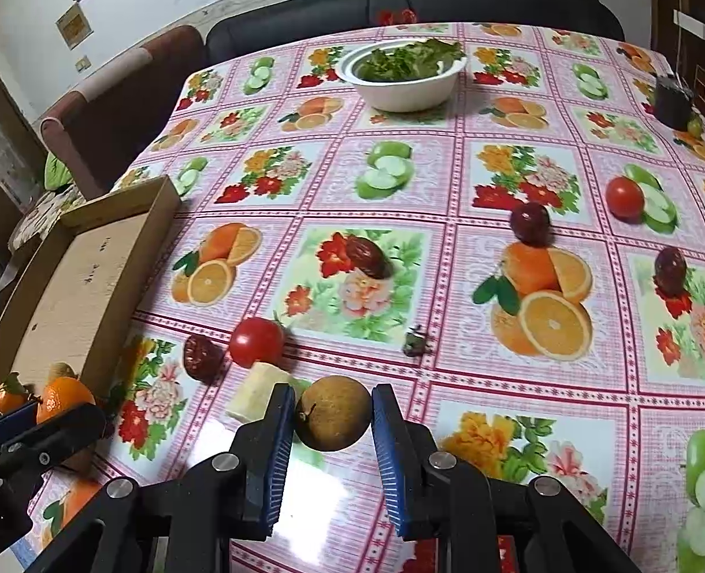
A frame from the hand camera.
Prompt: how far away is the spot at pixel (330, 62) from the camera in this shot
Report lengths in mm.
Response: 453 mm

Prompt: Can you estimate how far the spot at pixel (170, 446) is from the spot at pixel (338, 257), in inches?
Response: 6.7 in

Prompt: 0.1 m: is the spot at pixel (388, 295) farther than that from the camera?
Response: yes

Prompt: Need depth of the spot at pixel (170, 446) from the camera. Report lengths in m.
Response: 0.183 m

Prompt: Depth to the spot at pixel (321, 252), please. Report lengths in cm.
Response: 25.8 cm

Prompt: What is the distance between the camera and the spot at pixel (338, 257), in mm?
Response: 251 mm

